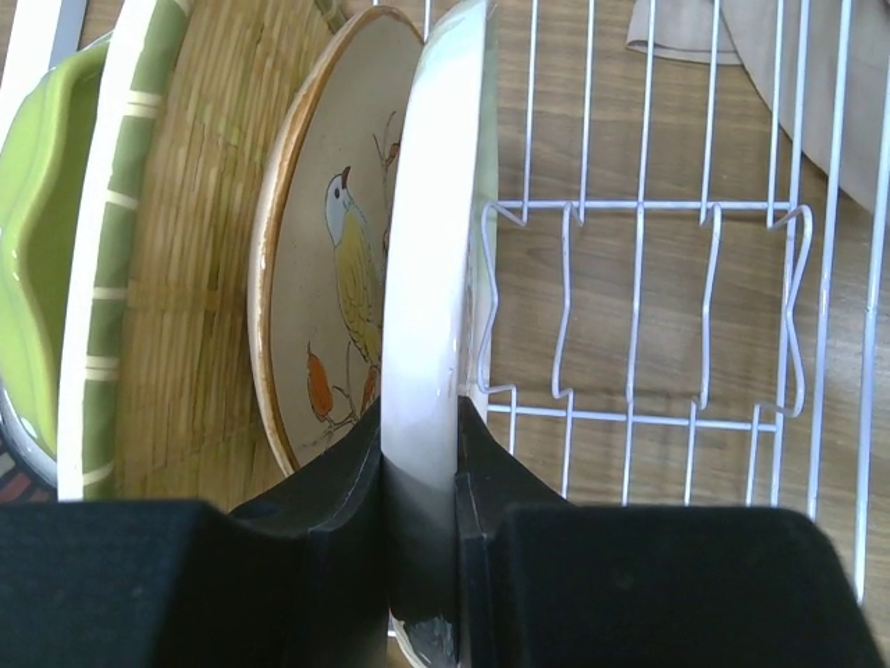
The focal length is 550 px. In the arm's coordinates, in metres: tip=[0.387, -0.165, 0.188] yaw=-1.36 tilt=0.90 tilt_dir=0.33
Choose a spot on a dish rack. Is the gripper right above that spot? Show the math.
Dish rack: pixel (619, 372)
Going straight down, the gripper lands at: (481, 377)
Error right in the picture ≈ 0.077 m
Error up in the picture ≈ 0.003 m
Picture right, in the arm's axes = (cos(yaw), sin(yaw)) = (cos(-1.36), sin(-1.36)) = (0.209, -0.978)
Picture up, in the arm's axes = (-sin(yaw), cos(yaw)) = (0.978, 0.209)
Move = error right · picture right + error up · picture up = 0.077 · (0.209, -0.978) + 0.003 · (0.978, 0.209) = (0.019, -0.075) m
New position = tip + move = (0.387, -0.165) + (0.019, -0.075) = (0.406, -0.240) m
Distance to move = √(0.019² + (-0.075)²) = 0.077 m
Lined up (within 0.02 m)? 0.077 ≥ 0.02, so no
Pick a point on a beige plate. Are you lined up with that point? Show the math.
Beige plate: pixel (353, 89)
Going straight down, the gripper lands at: (481, 377)
Error right in the picture ≈ -0.022 m
Error up in the picture ≈ 0.093 m
Picture right, in the arm's axes = (cos(yaw), sin(yaw)) = (cos(-1.36), sin(-1.36)) = (0.209, -0.978)
Picture up, in the arm's axes = (-sin(yaw), cos(yaw)) = (0.978, 0.209)
Move = error right · picture right + error up · picture up = -0.022 · (0.209, -0.978) + 0.093 · (0.978, 0.209) = (0.086, 0.041) m
New position = tip + move = (0.387, -0.165) + (0.086, 0.041) = (0.473, -0.124) m
Distance to move = √(0.086² + 0.041²) = 0.095 m
Lined up (within 0.02 m)? 0.095 ≥ 0.02, so no
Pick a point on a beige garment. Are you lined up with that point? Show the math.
Beige garment: pixel (860, 152)
Going straight down, the gripper lands at: (481, 377)
Error right in the picture ≈ 0.181 m
Error up in the picture ≈ 0.107 m
Picture right, in the arm's axes = (cos(yaw), sin(yaw)) = (cos(-1.36), sin(-1.36)) = (0.209, -0.978)
Picture up, in the arm's axes = (-sin(yaw), cos(yaw)) = (0.978, 0.209)
Move = error right · picture right + error up · picture up = 0.181 · (0.209, -0.978) + 0.107 · (0.978, 0.209) = (0.142, -0.155) m
New position = tip + move = (0.387, -0.165) + (0.142, -0.155) = (0.529, -0.320) m
Distance to move = √(0.142² + (-0.155)²) = 0.210 m
Lined up (within 0.02 m)? 0.210 ≥ 0.02, so no
